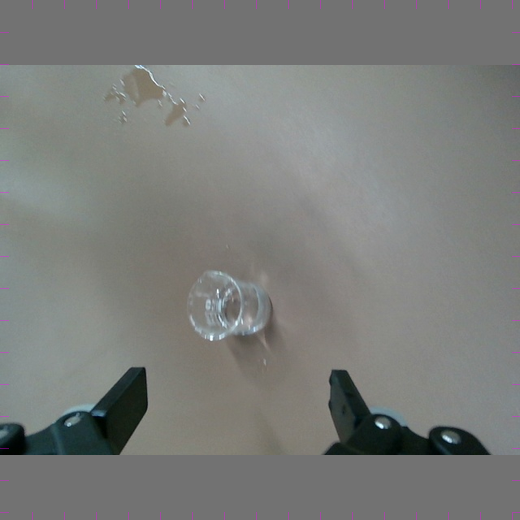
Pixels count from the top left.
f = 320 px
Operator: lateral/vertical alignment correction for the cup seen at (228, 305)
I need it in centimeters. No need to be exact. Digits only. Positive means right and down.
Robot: [-2, 0]
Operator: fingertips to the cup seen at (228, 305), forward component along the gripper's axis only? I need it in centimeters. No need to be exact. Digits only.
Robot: 12
